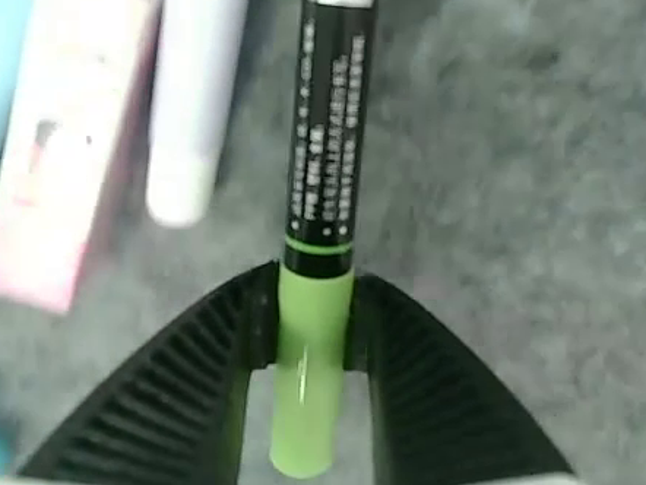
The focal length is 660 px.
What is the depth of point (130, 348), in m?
0.147
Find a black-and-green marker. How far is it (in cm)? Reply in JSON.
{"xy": [331, 81], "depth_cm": 10.3}
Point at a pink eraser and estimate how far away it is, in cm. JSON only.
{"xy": [59, 123], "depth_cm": 10.7}
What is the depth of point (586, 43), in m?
0.111
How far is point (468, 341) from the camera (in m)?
0.142
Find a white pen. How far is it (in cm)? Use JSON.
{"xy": [217, 9], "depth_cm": 10.4}
